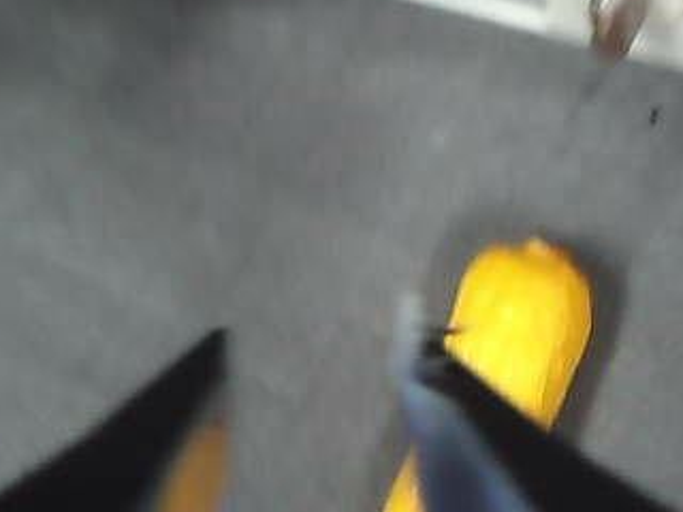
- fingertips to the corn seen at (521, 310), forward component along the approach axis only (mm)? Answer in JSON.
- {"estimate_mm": 146}
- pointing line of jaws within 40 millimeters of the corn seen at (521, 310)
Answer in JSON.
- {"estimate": false}
